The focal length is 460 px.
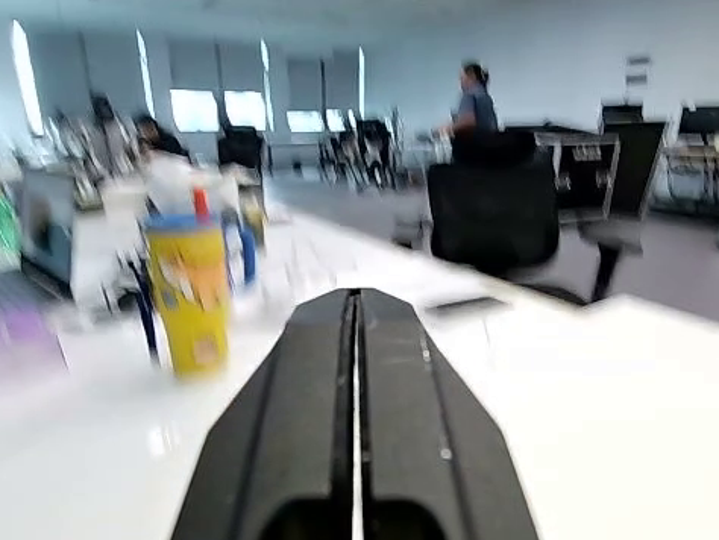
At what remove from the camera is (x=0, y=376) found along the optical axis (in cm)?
54.5

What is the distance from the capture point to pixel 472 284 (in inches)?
33.24

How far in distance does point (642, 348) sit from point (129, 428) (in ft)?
2.044

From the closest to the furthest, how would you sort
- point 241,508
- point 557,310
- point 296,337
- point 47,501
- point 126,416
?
point 241,508, point 296,337, point 47,501, point 126,416, point 557,310

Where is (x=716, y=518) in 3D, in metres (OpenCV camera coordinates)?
(0.274, 0.190, 0.356)

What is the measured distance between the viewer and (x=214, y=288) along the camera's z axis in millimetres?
534

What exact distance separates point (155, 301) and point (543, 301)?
58.8cm

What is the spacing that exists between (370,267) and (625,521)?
25.59 inches

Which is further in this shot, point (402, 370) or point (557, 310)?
point (557, 310)

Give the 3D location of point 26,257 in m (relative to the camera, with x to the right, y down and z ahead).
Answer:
(-0.682, -0.027, 0.928)

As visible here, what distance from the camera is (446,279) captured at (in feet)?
2.841

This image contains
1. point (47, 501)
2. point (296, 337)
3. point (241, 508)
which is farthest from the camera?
point (47, 501)

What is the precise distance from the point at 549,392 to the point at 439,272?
0.424m

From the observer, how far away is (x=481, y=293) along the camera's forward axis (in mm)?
800

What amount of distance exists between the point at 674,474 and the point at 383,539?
18.25 inches

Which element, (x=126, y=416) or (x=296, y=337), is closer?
(x=296, y=337)

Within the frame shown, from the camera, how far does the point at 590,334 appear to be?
2.133 feet

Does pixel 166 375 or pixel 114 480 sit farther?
pixel 166 375

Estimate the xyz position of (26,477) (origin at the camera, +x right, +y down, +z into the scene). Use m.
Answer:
(-0.297, 0.185, 0.404)

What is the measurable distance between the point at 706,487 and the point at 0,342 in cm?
73.6

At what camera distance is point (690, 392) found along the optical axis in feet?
1.694

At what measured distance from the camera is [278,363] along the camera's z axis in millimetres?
71

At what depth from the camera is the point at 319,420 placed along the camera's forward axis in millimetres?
61
